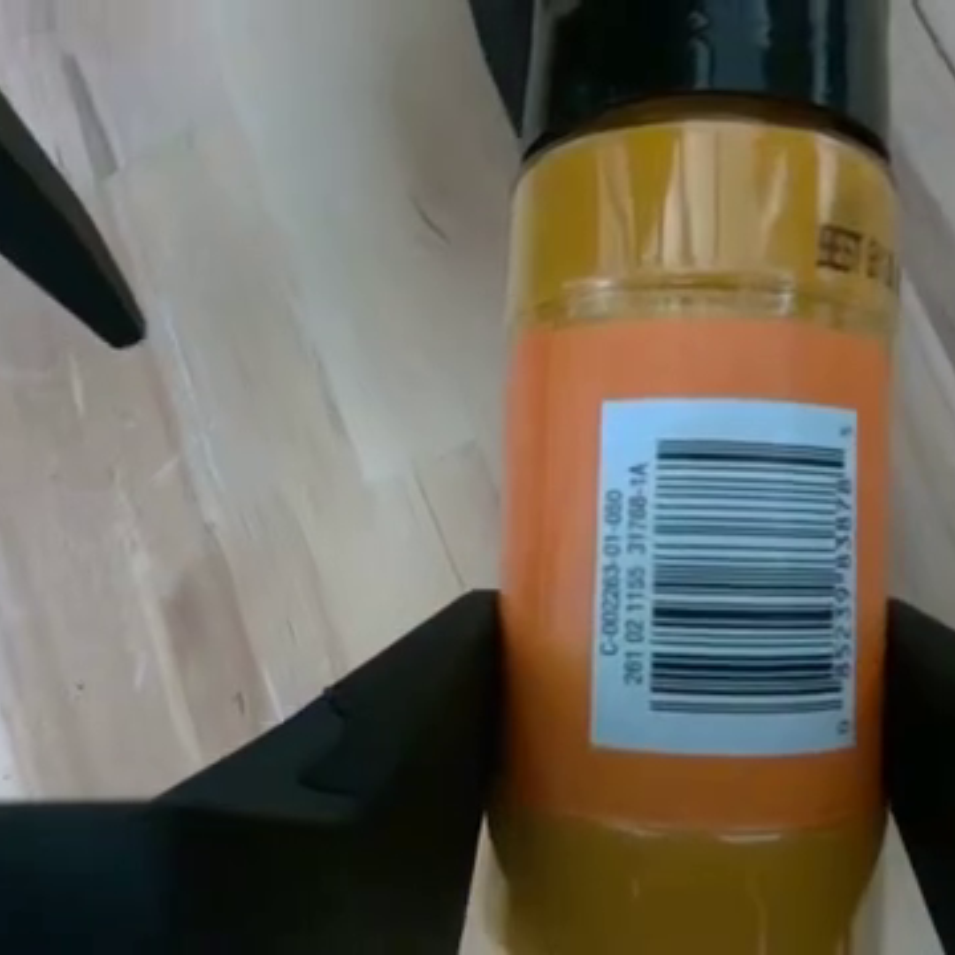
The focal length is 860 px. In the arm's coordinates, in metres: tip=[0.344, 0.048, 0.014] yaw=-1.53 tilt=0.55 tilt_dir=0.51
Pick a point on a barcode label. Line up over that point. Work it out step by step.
Barcode label: pixel (722, 576)
Spot straight below the gripper: (689, 629)
Error right in the picture ≈ 0.008 m
Error up in the picture ≈ 0.007 m
Picture right, in the arm's axes = (cos(yaw), sin(yaw)) = (cos(-1.53), sin(-1.53)) = (0.041, -0.999)
Picture up, in the arm's axes = (-sin(yaw), cos(yaw)) = (0.999, 0.041)
Move = error right × picture right + error up × picture up = 0.008 × (0.041, -0.999) + 0.007 × (0.999, 0.041) = (0.007, -0.008) m
New position = tip + move = (0.344, 0.048) + (0.007, -0.008) = (0.351, 0.040) m
Distance to move = √(0.007² + (-0.008)²) = 0.011 m
Lined up before moving (within 0.02 m)? 0.011 < 0.02, so yes
